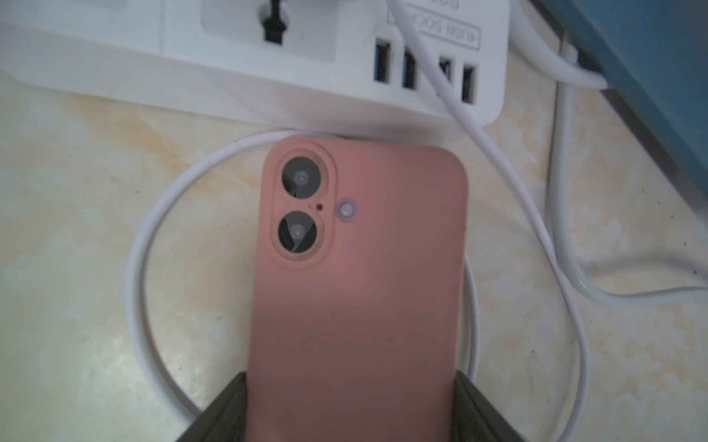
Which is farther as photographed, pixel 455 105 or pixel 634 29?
pixel 634 29

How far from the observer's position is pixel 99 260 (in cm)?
8.5

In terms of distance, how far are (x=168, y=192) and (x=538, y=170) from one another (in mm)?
169

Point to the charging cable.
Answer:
[135, 276]

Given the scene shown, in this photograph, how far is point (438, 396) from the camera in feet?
0.281

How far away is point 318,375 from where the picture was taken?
85 millimetres

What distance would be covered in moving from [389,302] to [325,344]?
2.6 centimetres

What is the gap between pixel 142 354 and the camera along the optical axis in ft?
0.295

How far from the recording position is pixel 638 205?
0.489ft

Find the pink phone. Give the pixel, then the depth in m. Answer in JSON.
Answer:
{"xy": [360, 267], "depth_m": 0.084}

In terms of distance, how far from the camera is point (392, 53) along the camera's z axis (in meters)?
0.076

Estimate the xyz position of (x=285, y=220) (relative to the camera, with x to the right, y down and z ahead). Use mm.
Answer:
(-21, -4, 80)

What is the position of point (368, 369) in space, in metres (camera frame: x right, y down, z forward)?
(0.007, 0.044, 0.085)

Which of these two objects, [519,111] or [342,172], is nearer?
[342,172]

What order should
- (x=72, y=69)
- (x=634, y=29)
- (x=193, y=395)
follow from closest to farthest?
1. (x=72, y=69)
2. (x=193, y=395)
3. (x=634, y=29)

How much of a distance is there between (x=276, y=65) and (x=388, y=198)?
49mm

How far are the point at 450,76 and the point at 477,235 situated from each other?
7.0cm

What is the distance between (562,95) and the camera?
126 mm

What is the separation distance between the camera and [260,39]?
6.8cm
